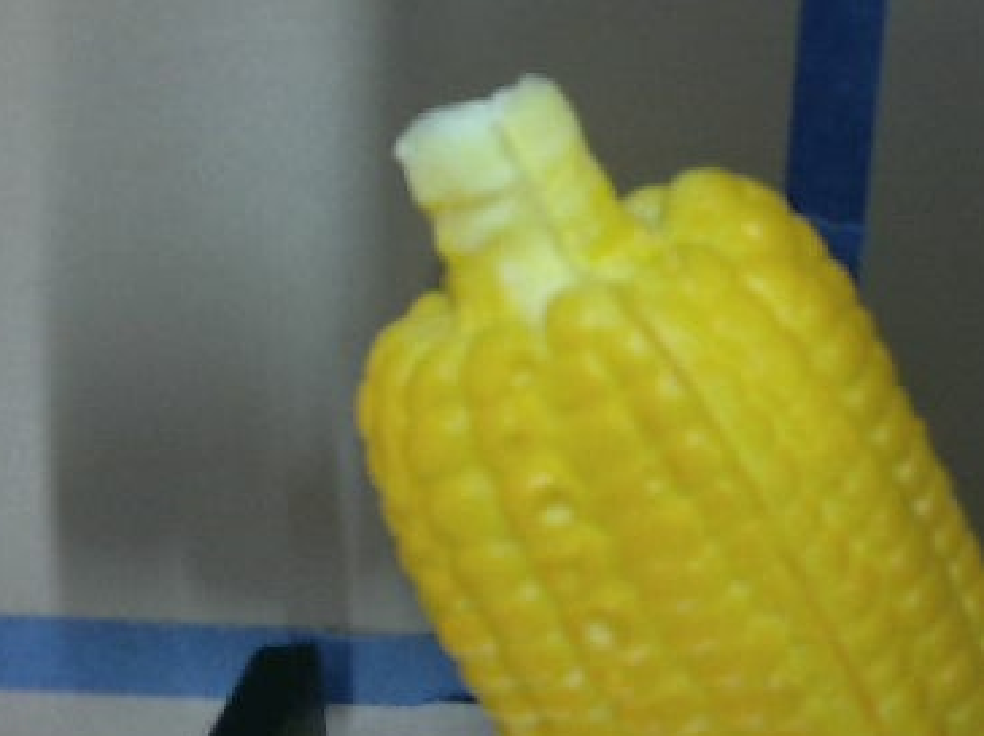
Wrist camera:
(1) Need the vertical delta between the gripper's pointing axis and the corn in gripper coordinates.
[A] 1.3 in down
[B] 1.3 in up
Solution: B
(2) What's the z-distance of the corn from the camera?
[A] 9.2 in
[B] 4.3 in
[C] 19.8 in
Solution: B
